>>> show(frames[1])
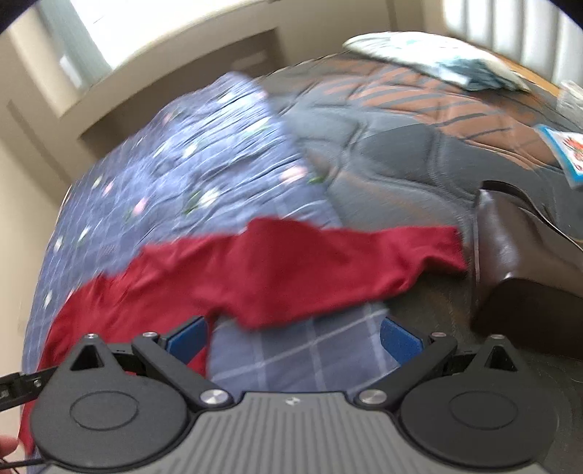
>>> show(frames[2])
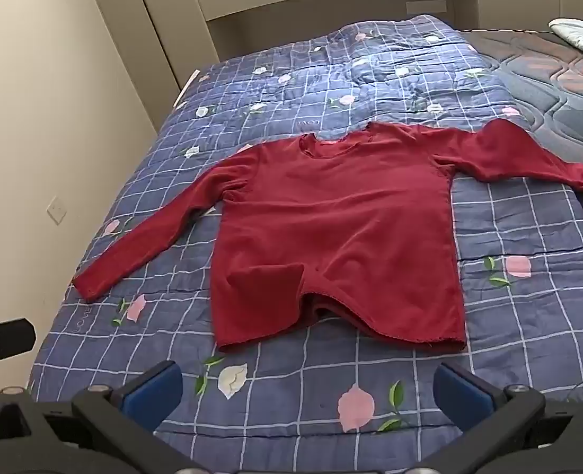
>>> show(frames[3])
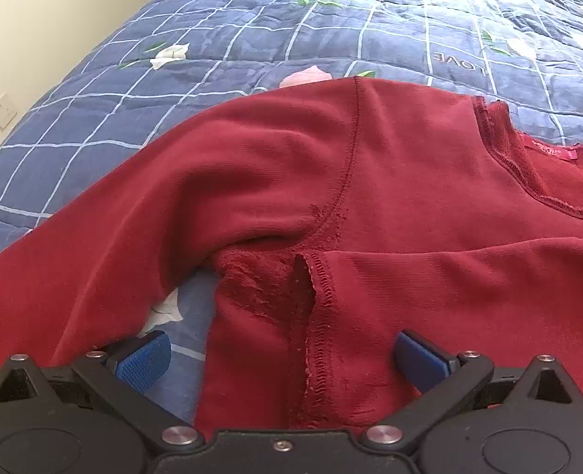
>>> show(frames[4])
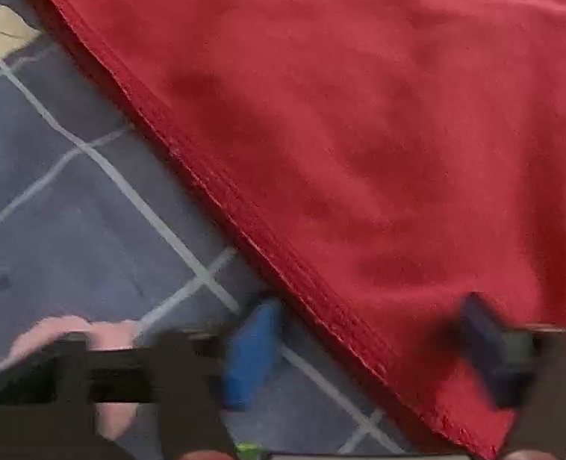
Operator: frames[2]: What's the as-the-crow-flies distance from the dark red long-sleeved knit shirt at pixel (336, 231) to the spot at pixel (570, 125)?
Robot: about 659 millimeters
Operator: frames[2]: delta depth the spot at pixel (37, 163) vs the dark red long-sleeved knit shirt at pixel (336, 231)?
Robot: about 786 millimeters
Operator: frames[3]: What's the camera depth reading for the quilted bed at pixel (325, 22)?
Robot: about 340 millimeters
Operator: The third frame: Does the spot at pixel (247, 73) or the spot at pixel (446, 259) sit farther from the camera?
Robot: the spot at pixel (247, 73)
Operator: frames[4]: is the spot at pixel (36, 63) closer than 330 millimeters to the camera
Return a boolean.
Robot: true
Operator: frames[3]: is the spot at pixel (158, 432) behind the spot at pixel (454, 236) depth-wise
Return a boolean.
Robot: false
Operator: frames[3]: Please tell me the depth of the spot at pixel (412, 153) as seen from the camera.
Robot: about 210 millimeters
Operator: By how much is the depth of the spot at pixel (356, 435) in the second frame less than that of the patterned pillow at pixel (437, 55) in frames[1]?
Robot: 211 millimeters
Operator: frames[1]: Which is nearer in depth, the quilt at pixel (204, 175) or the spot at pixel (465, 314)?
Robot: the spot at pixel (465, 314)
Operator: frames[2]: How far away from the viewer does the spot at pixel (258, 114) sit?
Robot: about 1045 millimeters
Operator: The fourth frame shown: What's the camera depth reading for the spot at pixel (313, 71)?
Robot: about 214 millimeters
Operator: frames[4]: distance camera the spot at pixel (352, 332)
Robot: about 165 millimeters
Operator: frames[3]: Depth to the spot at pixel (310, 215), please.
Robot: about 188 millimeters
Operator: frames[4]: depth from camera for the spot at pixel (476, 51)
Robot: about 225 millimeters
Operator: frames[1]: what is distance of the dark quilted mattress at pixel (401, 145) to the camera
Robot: about 499 millimeters
